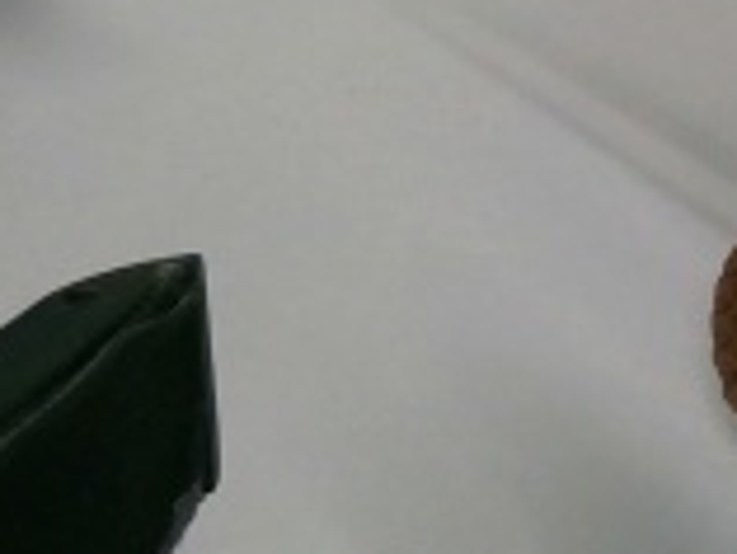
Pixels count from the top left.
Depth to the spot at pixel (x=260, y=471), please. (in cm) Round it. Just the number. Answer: 19
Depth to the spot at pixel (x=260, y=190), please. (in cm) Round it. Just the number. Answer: 23
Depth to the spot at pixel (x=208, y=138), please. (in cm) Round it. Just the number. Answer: 25
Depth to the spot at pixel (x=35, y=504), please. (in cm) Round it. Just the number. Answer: 7
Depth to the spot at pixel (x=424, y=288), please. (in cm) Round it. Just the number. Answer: 20
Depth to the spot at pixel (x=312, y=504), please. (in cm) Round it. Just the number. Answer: 18
